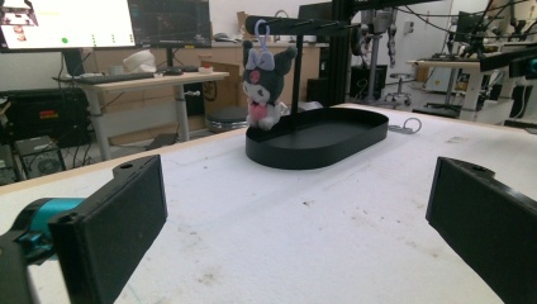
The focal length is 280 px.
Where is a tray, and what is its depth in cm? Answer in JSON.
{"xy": [315, 136], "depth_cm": 50.2}
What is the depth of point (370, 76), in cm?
353.7
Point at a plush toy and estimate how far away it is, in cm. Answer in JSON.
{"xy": [267, 66], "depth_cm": 39.4}
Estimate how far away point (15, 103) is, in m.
2.067
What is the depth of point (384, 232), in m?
0.243
